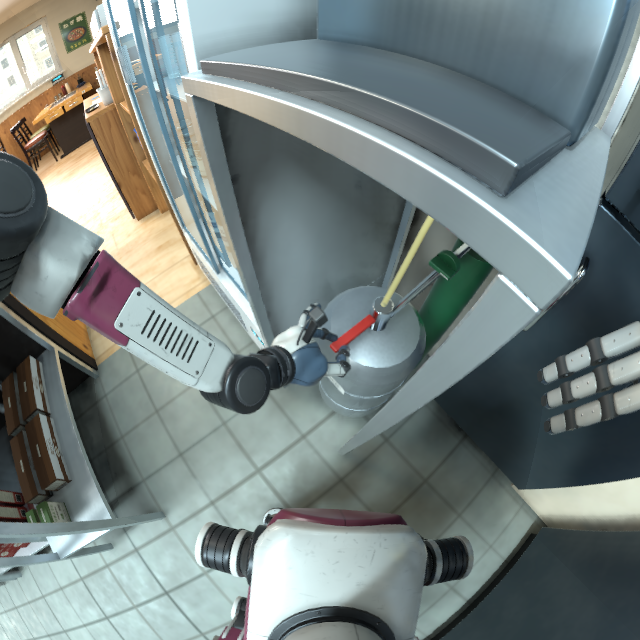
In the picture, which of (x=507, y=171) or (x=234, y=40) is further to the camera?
(x=234, y=40)

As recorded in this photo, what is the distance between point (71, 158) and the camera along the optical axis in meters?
2.215

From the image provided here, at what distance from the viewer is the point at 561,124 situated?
11.1 cm

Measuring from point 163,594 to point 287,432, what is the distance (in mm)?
819

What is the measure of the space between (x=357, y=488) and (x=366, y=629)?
24.31 inches

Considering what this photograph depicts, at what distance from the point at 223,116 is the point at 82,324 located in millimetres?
1354

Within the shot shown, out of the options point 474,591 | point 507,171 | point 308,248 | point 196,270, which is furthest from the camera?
point 196,270

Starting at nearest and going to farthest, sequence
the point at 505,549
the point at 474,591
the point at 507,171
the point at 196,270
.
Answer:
the point at 507,171, the point at 474,591, the point at 505,549, the point at 196,270

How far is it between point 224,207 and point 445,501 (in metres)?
1.050

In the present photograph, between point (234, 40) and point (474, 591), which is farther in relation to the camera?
point (474, 591)

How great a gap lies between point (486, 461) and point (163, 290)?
5.024 feet

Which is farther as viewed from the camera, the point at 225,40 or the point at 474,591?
the point at 474,591

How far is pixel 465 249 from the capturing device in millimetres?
426

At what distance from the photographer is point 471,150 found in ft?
0.256

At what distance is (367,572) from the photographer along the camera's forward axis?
0.304 meters

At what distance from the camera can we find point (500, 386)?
0.573 meters

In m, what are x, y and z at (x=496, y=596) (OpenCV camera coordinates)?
(0.552, 0.864, 0.489)

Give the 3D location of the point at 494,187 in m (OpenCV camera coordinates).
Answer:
(0.060, -0.045, 0.080)

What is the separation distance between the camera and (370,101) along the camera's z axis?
95 millimetres

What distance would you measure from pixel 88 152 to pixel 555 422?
404.5 centimetres

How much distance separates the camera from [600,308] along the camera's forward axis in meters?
0.286

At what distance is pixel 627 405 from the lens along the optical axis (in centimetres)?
11.6

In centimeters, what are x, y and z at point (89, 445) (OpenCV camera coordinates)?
(-94.4, 51.4, 85.1)
